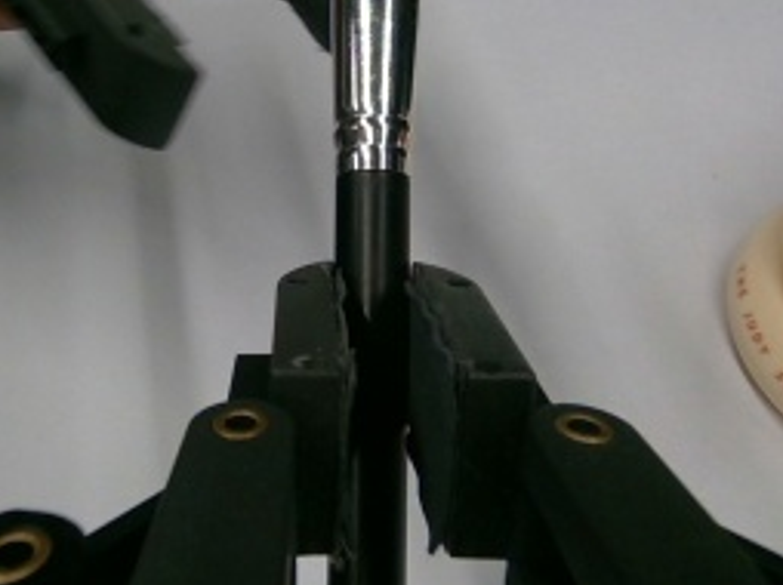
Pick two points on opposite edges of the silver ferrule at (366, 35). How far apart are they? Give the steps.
Physical span ≈ 1.1 cm
Edge pixels: (334, 35), (414, 35)
Apparent span = 414 - 334 = 80 px
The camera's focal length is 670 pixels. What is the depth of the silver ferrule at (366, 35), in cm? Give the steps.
Depth = focal length * physical span / apparent span = 670 * 1.1 / 80 = 9.2 cm
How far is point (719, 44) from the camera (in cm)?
30.1
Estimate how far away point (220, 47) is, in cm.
30.3
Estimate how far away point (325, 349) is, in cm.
7.8
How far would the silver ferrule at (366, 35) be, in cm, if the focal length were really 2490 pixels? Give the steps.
Depth = focal length * physical span / apparent span = 2490 * 1.1 / 80 = 34.2 cm
